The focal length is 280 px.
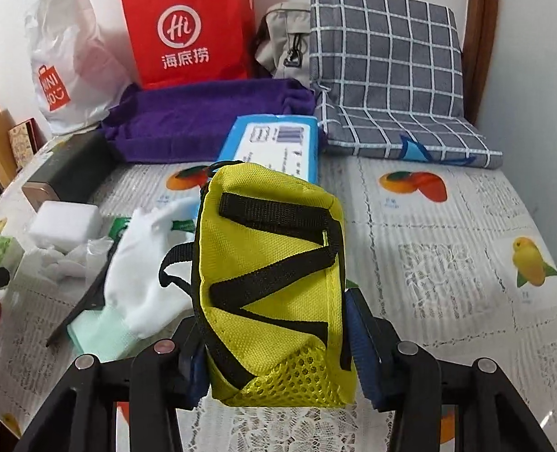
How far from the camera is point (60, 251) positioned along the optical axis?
225 millimetres

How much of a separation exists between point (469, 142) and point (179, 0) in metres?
0.520

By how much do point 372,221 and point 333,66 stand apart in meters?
0.263

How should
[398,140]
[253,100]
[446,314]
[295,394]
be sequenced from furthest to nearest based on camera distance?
[253,100]
[398,140]
[446,314]
[295,394]

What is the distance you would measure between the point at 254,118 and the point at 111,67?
0.402 m

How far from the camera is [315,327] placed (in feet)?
0.311

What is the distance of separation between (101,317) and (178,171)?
20.2cm

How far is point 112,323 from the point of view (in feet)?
0.620

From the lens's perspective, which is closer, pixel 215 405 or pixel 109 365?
pixel 109 365

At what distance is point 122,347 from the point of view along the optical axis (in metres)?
0.179

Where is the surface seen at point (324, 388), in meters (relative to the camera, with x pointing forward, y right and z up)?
(0.083, 0.015, -0.056)

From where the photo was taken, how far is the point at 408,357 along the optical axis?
6.8 centimetres

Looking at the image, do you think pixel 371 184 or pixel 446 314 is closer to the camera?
pixel 446 314

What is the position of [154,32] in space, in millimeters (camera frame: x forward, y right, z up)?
(387, -233, 356)

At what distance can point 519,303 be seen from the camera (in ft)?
0.574

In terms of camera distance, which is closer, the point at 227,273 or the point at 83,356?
the point at 83,356

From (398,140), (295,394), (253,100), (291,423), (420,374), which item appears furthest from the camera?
(253,100)

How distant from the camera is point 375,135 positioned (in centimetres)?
31.9

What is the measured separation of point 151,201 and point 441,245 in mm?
309

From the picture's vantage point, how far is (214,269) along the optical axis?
0.093 m

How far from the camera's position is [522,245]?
8.57 inches

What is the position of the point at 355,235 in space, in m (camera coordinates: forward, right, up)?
(0.247, 0.070, -0.009)

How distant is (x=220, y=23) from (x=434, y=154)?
0.403 meters
